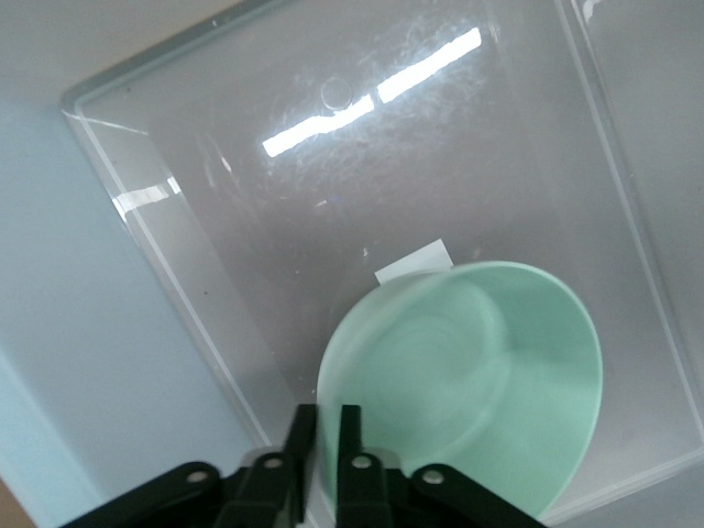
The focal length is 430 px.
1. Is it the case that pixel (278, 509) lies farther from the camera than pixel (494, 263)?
No
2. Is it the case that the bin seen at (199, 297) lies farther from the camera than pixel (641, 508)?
No
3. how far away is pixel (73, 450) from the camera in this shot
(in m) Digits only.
0.199
